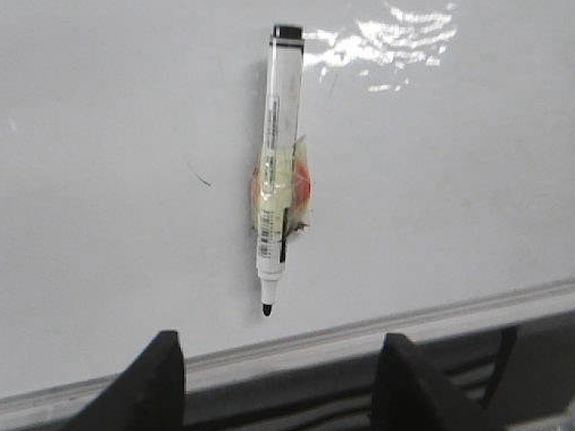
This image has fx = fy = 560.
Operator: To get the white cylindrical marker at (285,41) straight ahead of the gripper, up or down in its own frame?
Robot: up
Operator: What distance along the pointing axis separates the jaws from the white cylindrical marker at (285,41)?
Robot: roughly 6.0in
